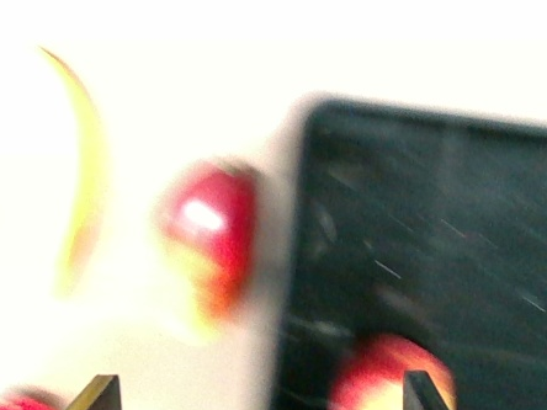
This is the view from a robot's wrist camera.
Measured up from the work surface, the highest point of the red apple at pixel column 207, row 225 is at 56mm.
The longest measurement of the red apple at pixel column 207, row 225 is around 97mm.
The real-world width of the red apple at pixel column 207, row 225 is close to 50mm.
